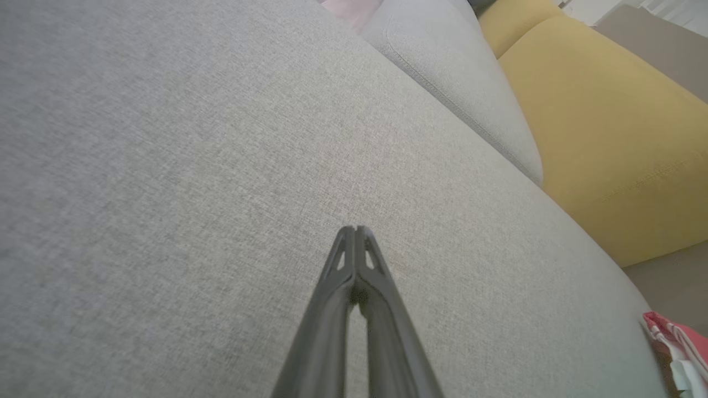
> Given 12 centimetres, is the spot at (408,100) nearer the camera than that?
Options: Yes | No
No
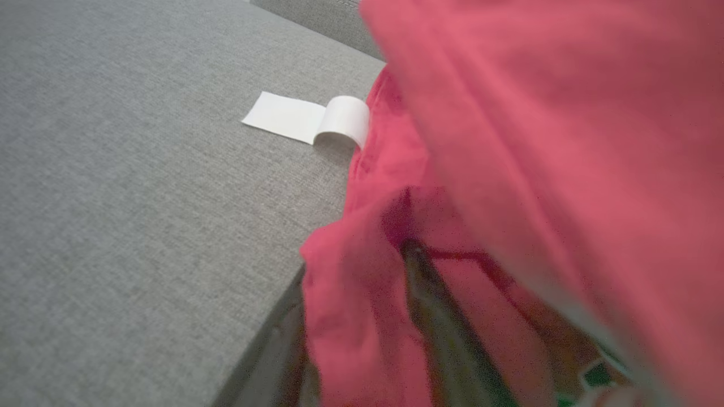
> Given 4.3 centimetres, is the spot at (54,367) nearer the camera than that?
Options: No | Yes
No
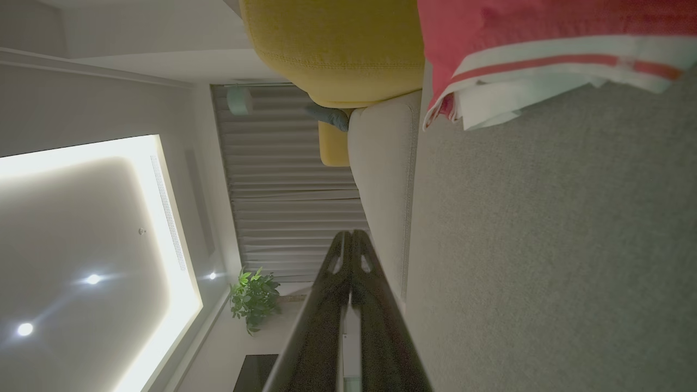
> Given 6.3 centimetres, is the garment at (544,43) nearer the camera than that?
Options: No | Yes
No
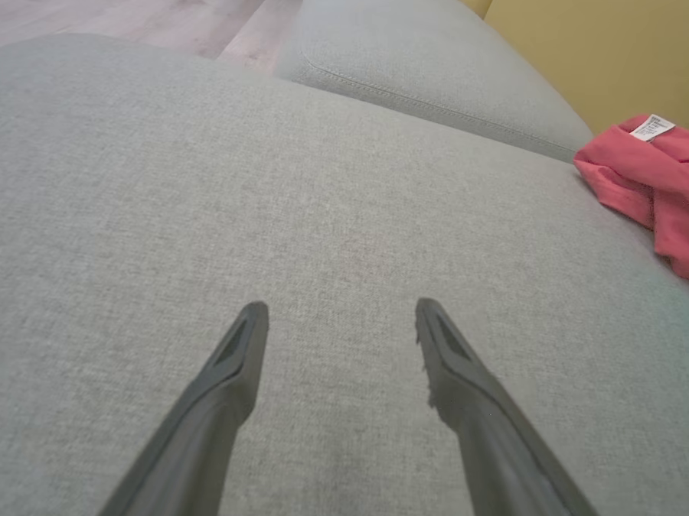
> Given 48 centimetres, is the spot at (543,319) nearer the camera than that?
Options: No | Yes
Yes
